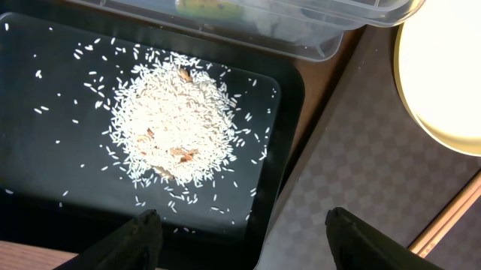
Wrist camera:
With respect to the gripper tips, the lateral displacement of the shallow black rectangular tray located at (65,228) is 160 millimetres to the left.
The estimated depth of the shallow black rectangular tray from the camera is 220 millimetres.
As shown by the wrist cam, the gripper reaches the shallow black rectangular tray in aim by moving down.
